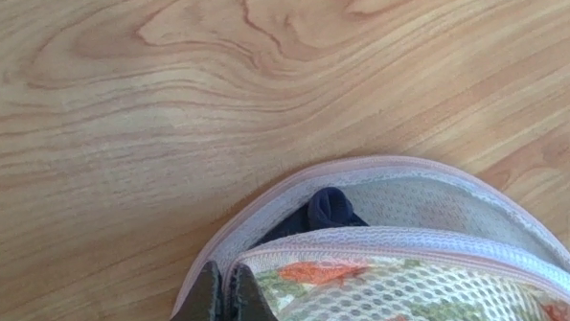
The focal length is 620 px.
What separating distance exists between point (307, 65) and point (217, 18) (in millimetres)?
38

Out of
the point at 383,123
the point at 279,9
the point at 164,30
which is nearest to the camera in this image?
the point at 164,30

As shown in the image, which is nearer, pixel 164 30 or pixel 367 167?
pixel 164 30

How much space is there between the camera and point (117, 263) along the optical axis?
196 millimetres

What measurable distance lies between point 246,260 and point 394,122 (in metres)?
0.115

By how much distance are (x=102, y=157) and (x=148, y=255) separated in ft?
0.117

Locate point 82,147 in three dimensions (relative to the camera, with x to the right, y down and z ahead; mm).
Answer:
(-64, -4, 191)

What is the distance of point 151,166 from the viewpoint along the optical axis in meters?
0.202

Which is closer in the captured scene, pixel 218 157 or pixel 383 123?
pixel 218 157

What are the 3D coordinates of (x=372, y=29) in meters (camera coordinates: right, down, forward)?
(0.033, -0.050, 0.247)

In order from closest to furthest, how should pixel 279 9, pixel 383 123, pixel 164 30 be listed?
pixel 164 30, pixel 279 9, pixel 383 123

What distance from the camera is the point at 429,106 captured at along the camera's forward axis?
26.2 centimetres

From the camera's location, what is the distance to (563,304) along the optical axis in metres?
0.196

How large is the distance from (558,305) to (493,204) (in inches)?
2.82

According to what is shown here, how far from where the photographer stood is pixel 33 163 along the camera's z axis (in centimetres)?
18.4

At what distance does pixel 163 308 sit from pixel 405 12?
14.8cm

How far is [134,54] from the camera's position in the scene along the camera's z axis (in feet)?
0.656

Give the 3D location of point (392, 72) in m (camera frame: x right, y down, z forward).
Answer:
(0.041, -0.034, 0.252)

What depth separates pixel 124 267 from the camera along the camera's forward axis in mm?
197

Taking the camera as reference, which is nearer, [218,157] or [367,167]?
[218,157]

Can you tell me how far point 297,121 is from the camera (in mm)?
231

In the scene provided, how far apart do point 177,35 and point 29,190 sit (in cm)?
7.0

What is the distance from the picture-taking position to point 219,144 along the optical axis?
0.705 feet
